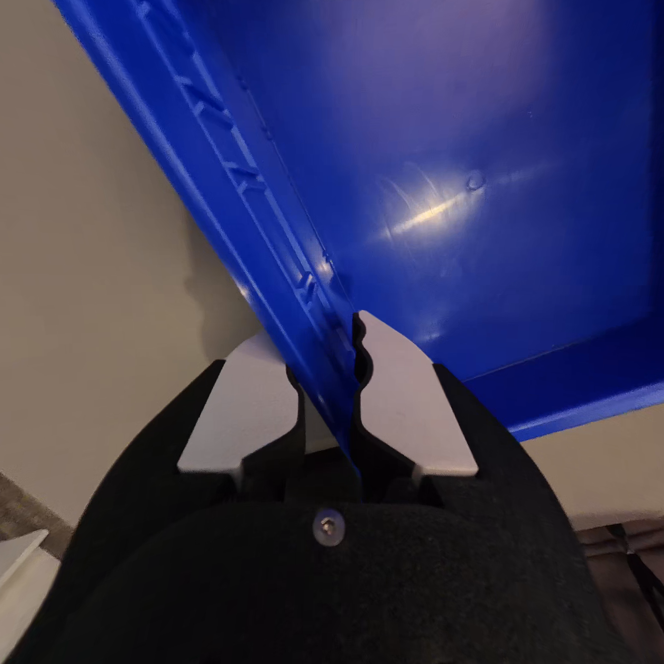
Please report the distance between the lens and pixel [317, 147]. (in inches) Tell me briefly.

From where the picture was taken, pixel [317, 147] is about 5.8 inches away.

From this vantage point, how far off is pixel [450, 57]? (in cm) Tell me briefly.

The depth of pixel [450, 57] is 13.2 centimetres.

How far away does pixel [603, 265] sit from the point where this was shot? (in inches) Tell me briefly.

Pixel [603, 265] appears at a camera distance of 6.8 inches.

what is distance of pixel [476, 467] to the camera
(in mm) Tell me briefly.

The z-distance from the camera to pixel [476, 467] is 64 millimetres.

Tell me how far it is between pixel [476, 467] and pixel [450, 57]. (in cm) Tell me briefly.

The Euclidean distance from pixel [476, 467] to pixel [450, 57] measures 17.6 centimetres.

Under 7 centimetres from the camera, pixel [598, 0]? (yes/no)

No.

